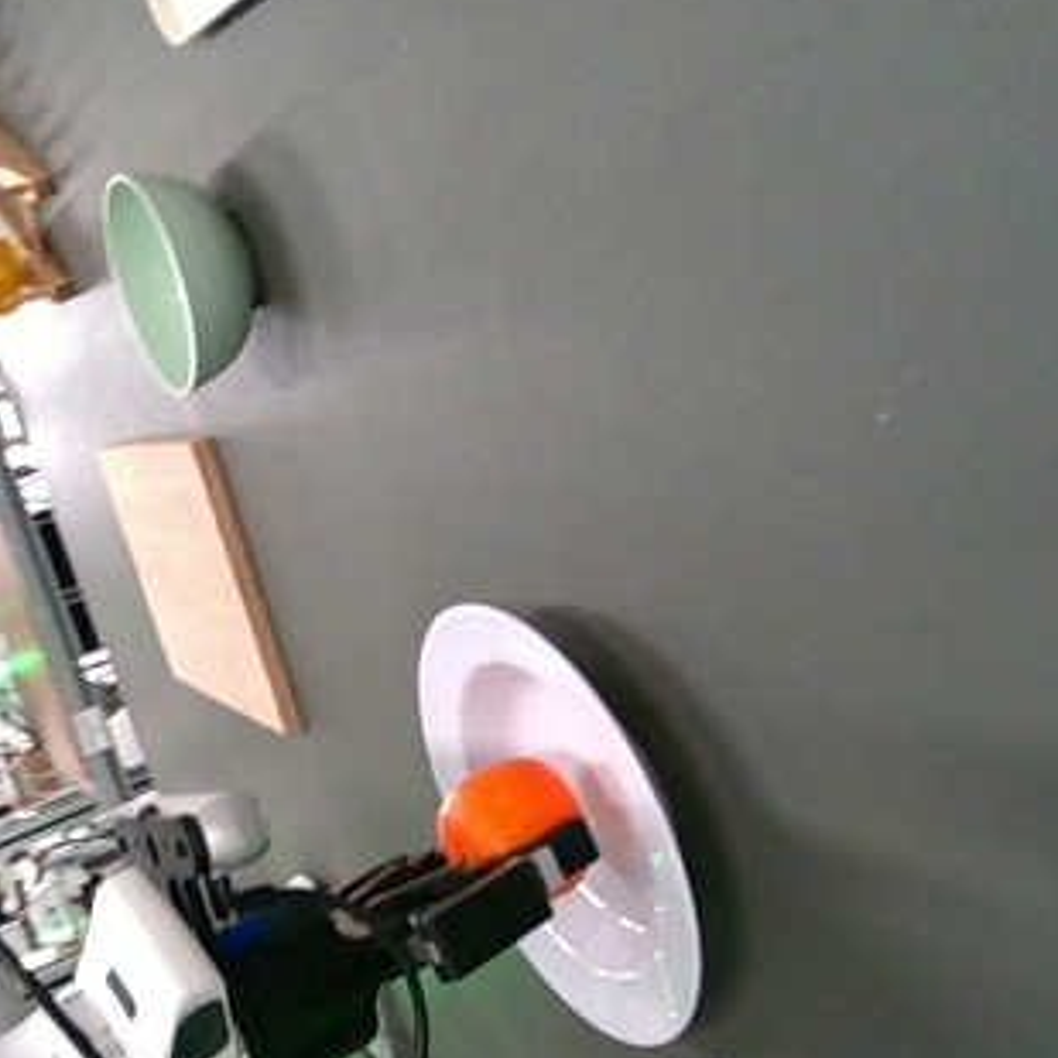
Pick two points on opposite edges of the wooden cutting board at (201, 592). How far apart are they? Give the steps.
Actual size ≈ 23.1 cm
Edges: (154, 443), (240, 714)
Size in pixels = √((240 − 154)² + (714 − 443)²) = 284 px
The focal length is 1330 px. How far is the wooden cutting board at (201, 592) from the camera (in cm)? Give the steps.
Depth = focal length × actual size / size in pixels = 1330 × 23.1 / 284 = 108.2 cm
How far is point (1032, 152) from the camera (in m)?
0.311
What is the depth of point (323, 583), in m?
0.856
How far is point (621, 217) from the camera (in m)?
0.457
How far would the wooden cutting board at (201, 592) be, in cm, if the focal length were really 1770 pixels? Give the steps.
Depth = focal length × actual size / size in pixels = 1770 × 23.1 / 284 = 144.0 cm
